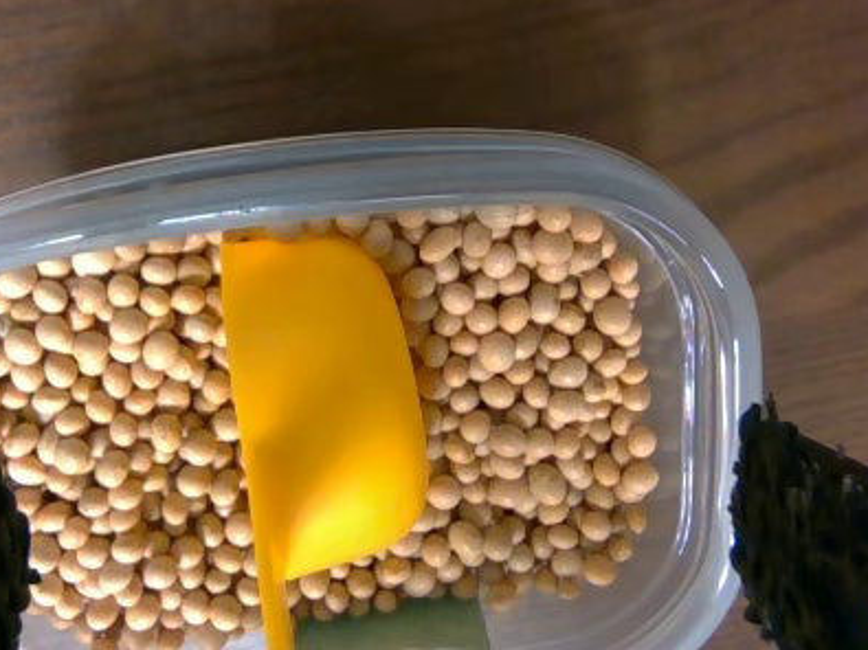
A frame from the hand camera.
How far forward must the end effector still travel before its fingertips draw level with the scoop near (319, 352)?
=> 39 millimeters.
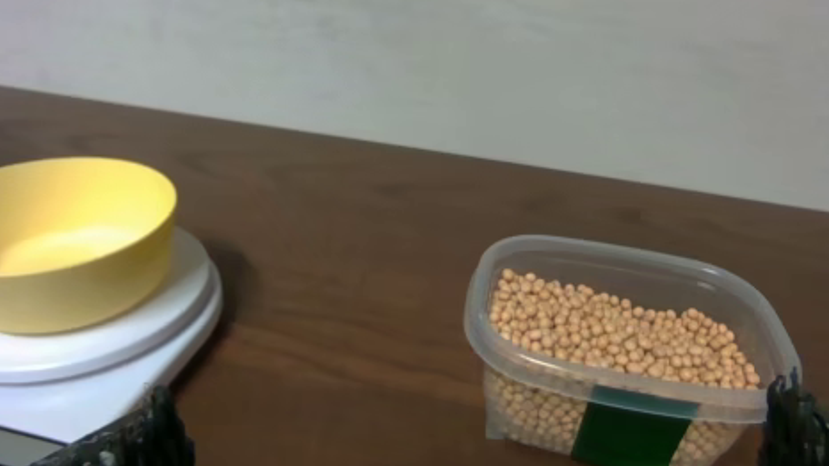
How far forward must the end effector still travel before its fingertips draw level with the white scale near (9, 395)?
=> 134 millimeters.
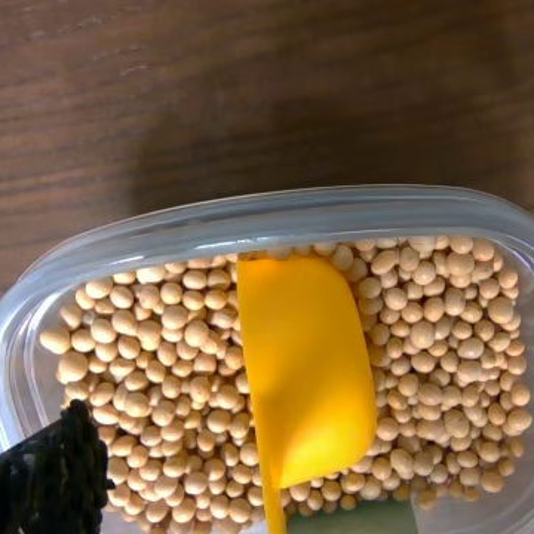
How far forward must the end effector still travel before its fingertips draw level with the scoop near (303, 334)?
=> 39 millimeters.
